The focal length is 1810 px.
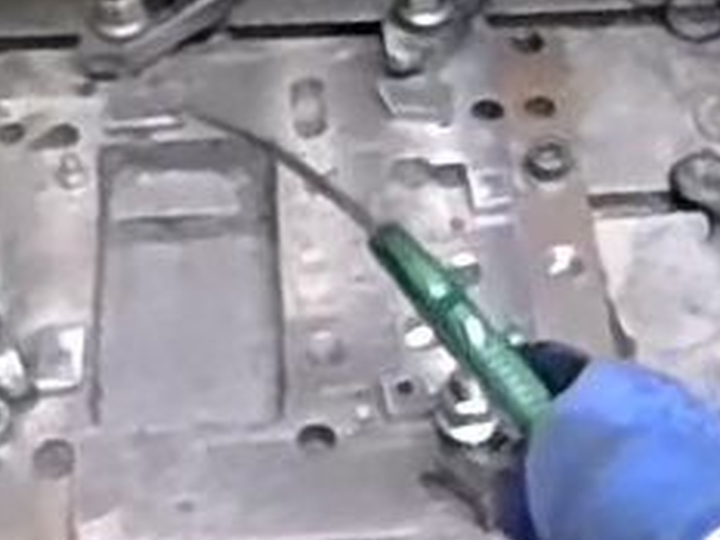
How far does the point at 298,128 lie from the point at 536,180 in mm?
134

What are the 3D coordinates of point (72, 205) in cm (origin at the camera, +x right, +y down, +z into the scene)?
(-15.2, -3.4, 96.5)

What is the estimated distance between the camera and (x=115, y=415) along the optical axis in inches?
35.60

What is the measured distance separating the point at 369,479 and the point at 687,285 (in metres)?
0.217

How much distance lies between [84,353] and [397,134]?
0.210 m

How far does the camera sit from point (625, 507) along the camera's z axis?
55.3 centimetres

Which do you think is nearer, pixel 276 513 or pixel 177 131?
pixel 276 513

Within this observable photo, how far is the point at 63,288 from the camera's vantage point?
0.934 m

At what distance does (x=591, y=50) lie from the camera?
1.057 metres

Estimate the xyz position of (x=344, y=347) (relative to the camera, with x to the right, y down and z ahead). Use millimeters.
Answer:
(-8, 39, 918)

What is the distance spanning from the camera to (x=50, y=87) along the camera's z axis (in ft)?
3.325

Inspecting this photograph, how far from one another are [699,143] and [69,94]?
1.159 feet

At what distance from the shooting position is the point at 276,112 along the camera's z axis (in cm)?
100.3

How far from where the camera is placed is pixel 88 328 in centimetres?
92.7

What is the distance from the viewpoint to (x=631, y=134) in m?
1.017

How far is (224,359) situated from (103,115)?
0.164m

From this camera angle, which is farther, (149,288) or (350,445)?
(149,288)

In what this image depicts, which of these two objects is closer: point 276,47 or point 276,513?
point 276,513

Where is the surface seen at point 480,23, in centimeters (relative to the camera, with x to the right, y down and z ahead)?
(6.9, -14.2, 104.1)

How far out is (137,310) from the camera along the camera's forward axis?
3.142ft

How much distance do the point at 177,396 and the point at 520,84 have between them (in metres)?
0.266
